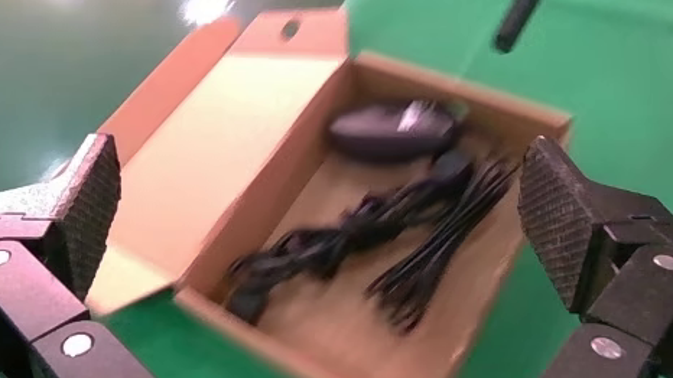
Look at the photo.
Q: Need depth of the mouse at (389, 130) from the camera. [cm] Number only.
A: 49.2
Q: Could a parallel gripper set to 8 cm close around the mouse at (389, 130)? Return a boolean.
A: true
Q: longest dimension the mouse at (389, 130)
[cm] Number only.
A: 10.4
